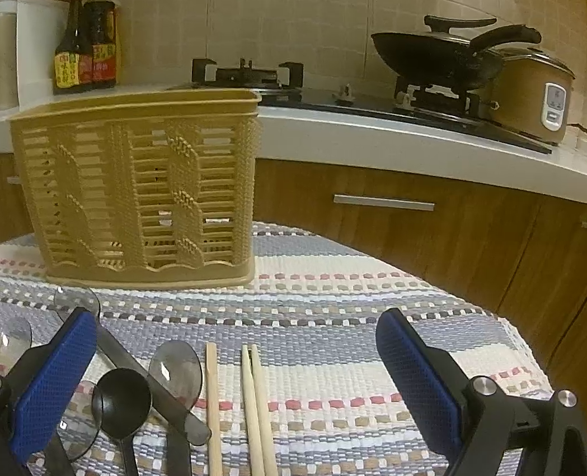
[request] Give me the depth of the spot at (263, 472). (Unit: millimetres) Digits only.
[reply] 140
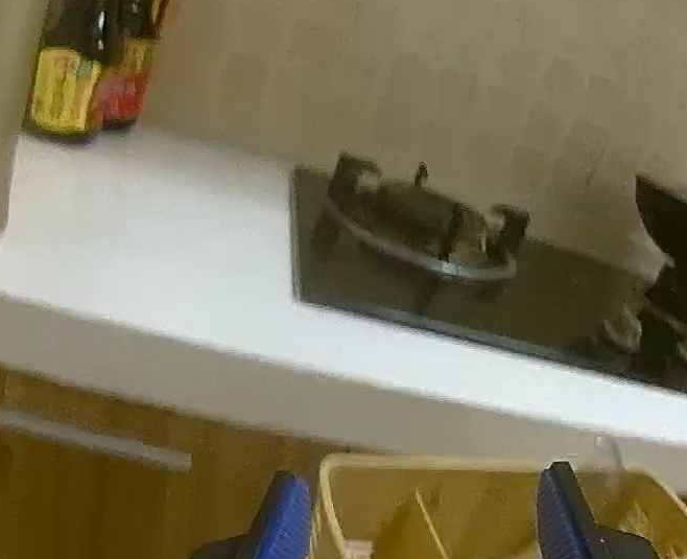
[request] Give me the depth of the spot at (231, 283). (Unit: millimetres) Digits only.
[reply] 447
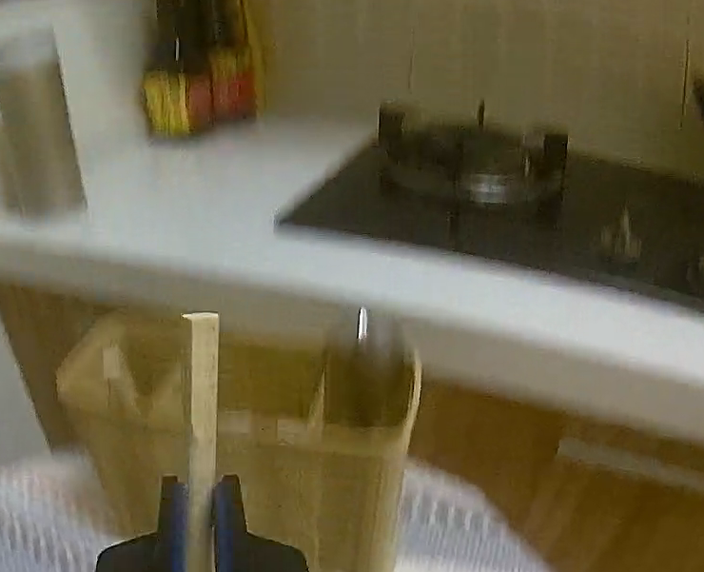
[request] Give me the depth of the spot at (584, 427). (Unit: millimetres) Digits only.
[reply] 406
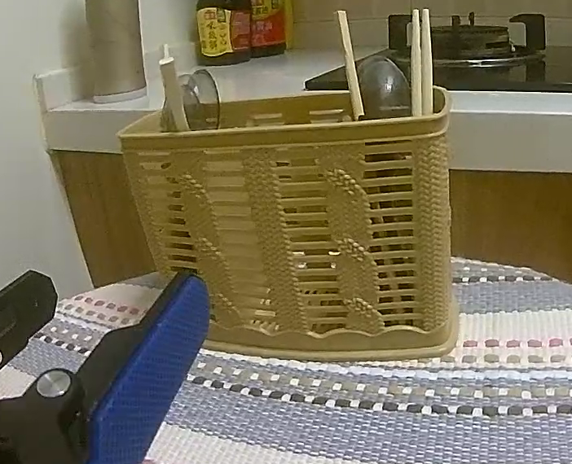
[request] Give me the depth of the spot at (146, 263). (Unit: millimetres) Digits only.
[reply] 622
